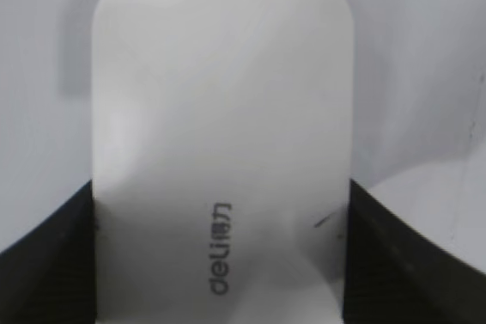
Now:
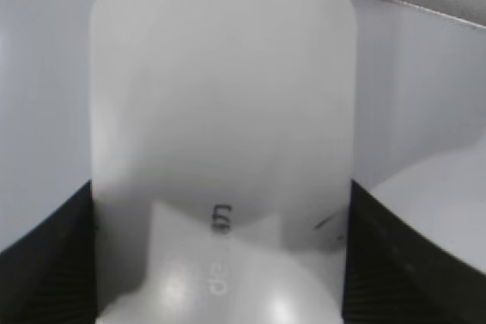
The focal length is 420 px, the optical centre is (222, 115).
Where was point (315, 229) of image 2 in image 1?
moved
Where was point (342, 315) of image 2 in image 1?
moved
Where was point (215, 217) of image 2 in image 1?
moved
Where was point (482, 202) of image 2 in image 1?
out of view
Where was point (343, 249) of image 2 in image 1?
moved
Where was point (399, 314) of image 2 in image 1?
on the gripper
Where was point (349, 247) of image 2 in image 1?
on the gripper
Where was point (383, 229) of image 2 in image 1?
on the gripper
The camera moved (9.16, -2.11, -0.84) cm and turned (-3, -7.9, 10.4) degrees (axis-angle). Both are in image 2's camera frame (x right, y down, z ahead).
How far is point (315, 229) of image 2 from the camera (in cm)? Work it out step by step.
In image 1: it moved, so can't triangulate
Depth by eye ≈ 9.9 cm
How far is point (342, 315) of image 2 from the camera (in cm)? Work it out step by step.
In image 1: it moved, so can't triangulate
Depth by eye ≈ 10.4 cm
